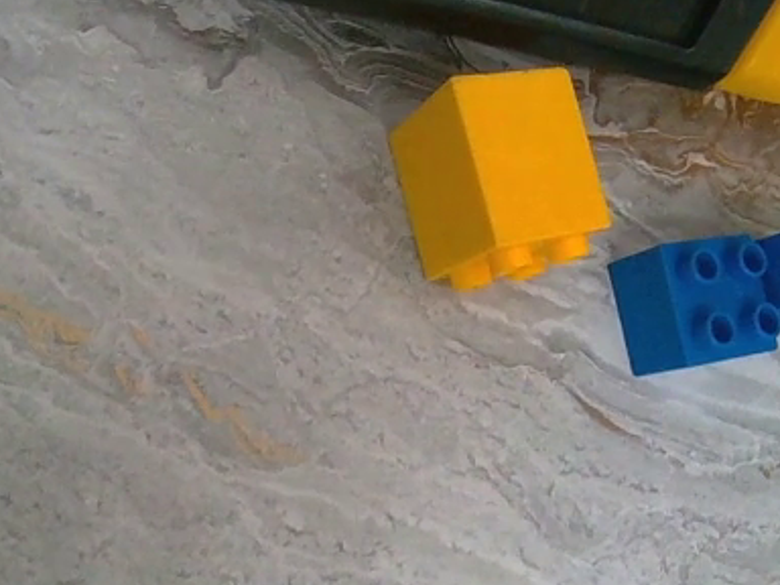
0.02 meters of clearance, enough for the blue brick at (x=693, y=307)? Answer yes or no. No
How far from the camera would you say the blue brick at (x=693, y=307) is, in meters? Approx. 0.198 meters
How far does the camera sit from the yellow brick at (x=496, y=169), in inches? Approx. 6.7 inches
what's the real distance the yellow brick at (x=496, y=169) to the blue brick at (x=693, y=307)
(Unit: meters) Approx. 0.069 meters
